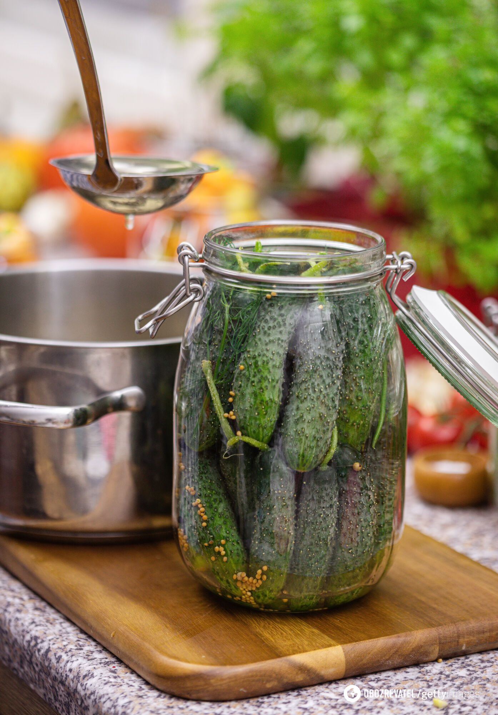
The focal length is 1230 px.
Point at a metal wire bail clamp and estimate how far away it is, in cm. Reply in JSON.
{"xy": [176, 294], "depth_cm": 69.0}
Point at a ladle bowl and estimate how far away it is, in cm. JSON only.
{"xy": [134, 182], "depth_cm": 74.7}
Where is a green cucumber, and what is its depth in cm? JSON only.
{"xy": [313, 386], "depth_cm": 65.1}
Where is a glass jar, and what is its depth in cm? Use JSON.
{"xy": [290, 417], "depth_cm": 65.0}
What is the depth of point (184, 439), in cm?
69.4
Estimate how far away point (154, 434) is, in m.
0.763
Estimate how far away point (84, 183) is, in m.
0.753
